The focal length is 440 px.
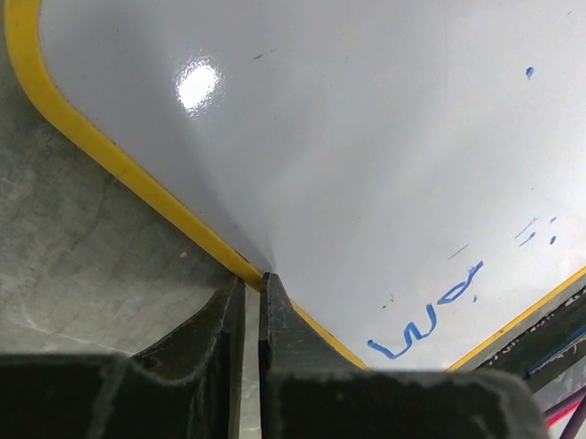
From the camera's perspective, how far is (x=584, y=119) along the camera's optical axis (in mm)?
180

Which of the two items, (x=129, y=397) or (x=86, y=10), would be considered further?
(x=86, y=10)

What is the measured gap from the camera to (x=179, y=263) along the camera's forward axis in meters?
0.135

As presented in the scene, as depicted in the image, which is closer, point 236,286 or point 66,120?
point 66,120

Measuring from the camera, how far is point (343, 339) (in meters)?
0.197

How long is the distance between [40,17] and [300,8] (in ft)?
0.185

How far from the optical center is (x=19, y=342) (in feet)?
0.412

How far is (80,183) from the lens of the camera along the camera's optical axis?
0.106 m

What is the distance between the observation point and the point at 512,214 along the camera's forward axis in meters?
0.197

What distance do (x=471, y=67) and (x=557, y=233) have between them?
0.129 meters

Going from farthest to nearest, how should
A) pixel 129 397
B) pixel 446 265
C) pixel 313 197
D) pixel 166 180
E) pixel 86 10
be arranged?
1. pixel 446 265
2. pixel 313 197
3. pixel 166 180
4. pixel 86 10
5. pixel 129 397

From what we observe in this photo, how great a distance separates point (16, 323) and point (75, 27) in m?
0.085

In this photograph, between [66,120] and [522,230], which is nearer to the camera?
[66,120]

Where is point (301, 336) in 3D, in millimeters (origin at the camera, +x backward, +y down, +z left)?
(-89, 24, -2)

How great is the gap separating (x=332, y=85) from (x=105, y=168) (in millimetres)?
64

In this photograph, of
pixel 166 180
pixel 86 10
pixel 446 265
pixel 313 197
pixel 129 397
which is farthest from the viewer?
pixel 446 265

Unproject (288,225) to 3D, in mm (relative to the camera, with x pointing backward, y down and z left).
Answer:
(-144, 2, 2)

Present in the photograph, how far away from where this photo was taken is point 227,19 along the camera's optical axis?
0.099 m

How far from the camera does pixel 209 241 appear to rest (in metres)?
0.131

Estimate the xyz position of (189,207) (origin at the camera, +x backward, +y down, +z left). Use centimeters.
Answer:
(-12.3, -0.3, 3.0)

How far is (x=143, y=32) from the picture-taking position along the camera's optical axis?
9.2 centimetres

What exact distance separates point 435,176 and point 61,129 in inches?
4.86

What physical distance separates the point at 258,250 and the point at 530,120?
112 mm
